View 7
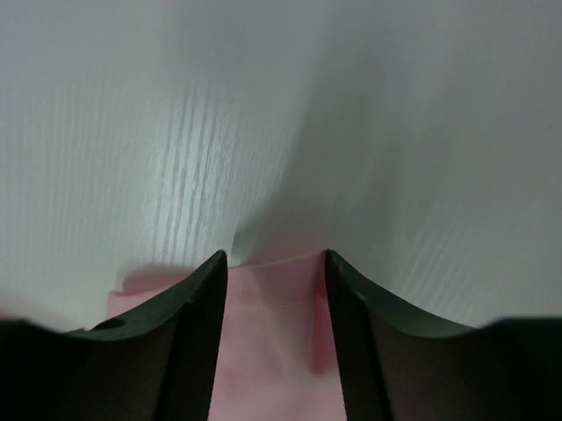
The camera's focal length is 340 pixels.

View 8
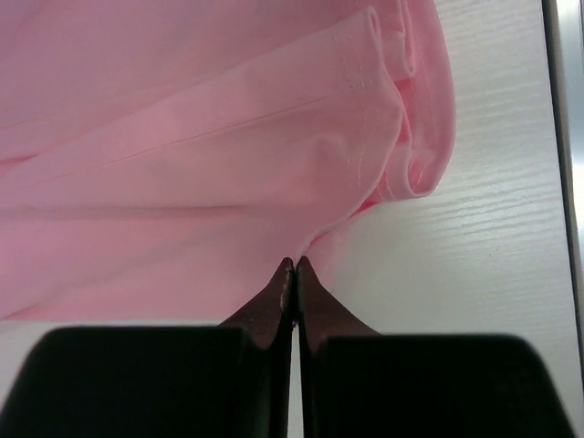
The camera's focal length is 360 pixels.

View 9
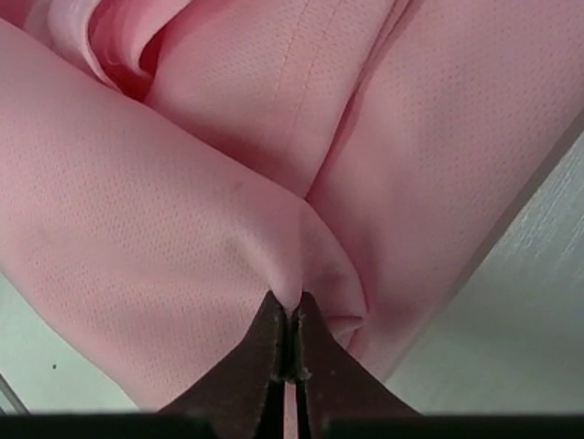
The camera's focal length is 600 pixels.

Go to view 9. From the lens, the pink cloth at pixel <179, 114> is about 16.8 cm away.
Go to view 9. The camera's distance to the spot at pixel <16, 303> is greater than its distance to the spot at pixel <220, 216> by 12.2 cm.
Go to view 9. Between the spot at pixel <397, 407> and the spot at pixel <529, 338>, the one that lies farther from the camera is the spot at pixel <529, 338>.
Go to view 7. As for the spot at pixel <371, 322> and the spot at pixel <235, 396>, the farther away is the spot at pixel <235, 396>.
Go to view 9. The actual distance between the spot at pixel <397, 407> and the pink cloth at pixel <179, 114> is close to 11.3 cm.
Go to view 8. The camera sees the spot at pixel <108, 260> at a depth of 23.1 cm.
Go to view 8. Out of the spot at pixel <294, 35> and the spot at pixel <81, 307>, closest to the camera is the spot at pixel <294, 35>.
